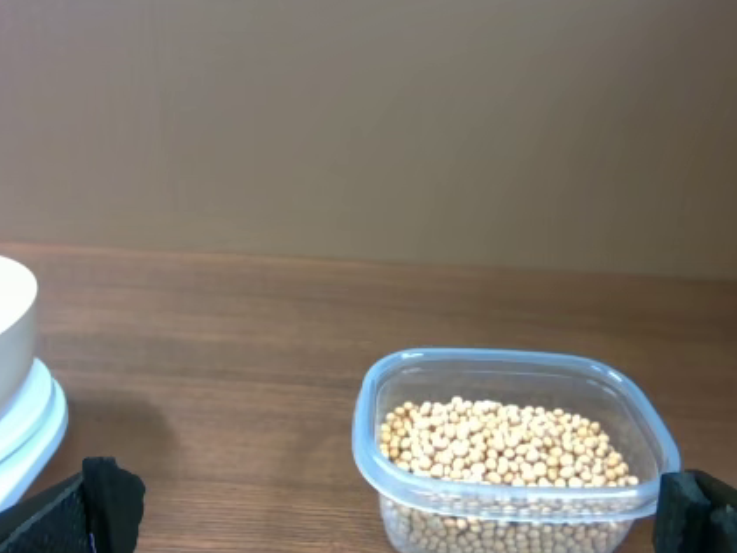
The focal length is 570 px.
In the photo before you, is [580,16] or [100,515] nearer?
[100,515]

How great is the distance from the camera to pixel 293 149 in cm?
59.5

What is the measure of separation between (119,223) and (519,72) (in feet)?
1.477

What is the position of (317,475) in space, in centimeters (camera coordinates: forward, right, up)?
(34.8, -3.0, -12.2)

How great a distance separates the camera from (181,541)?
302 millimetres

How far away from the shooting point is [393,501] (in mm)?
265

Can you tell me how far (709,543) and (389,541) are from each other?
0.251 m

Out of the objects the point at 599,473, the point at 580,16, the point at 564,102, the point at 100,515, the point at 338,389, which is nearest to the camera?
the point at 100,515

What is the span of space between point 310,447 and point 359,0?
0.403 m

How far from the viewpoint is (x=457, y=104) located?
568 millimetres

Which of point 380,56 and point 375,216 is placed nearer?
point 380,56

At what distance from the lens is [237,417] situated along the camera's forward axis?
0.393 meters

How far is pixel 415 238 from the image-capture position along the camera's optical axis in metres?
0.632

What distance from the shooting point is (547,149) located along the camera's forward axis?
0.584 meters

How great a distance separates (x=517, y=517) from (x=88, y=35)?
563mm

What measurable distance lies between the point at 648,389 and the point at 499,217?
0.250 m

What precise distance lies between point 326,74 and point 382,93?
5.8cm

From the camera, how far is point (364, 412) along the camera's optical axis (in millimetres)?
295

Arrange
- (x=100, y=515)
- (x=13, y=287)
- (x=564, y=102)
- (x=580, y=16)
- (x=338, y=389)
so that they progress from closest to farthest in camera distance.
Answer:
(x=100, y=515) < (x=13, y=287) < (x=338, y=389) < (x=580, y=16) < (x=564, y=102)

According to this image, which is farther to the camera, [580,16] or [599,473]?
[580,16]

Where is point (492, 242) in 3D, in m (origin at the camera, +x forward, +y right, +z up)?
(0.630, 0.140, 0.038)

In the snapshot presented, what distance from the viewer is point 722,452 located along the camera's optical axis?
1.226 feet

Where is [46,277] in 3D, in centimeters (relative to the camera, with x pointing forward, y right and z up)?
(57.2, -31.5, -0.1)
